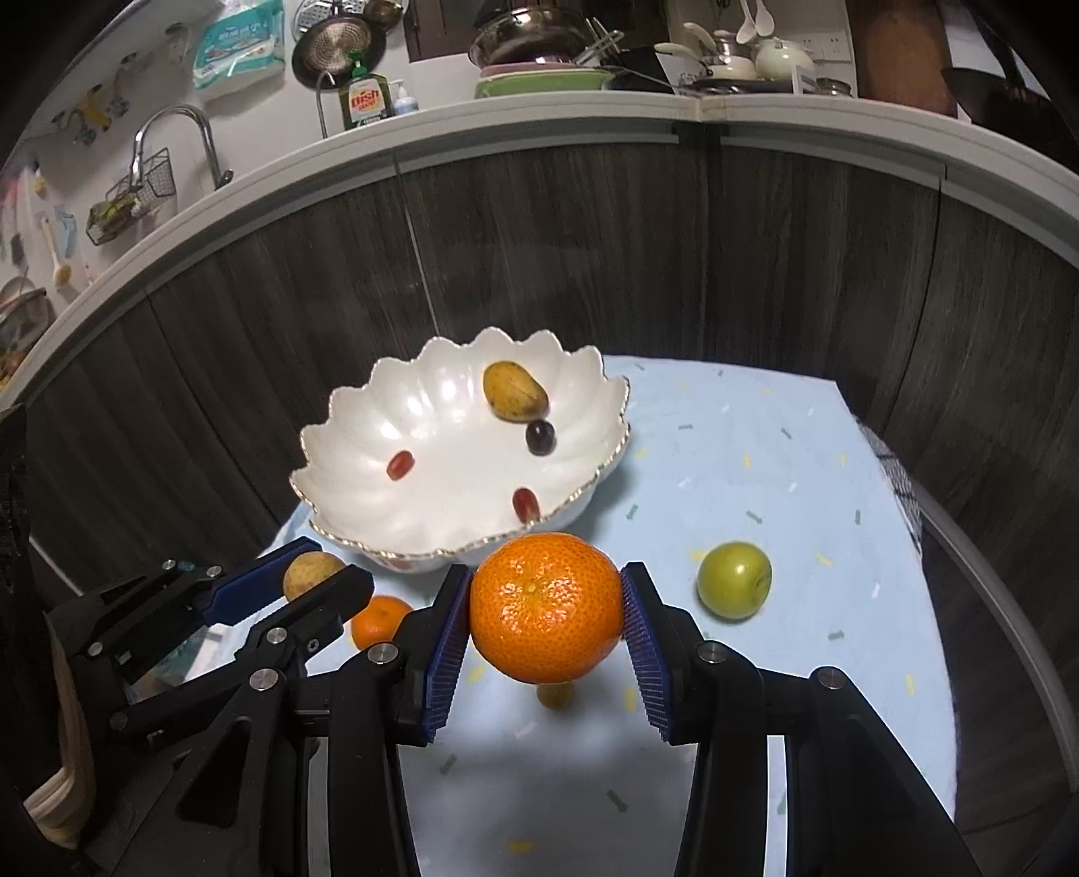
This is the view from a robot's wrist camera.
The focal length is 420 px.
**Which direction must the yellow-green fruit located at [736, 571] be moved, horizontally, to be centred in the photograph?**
left

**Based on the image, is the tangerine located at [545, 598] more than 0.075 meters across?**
no

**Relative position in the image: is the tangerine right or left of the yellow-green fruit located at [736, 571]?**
left

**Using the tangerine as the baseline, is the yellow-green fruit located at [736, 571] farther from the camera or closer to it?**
farther

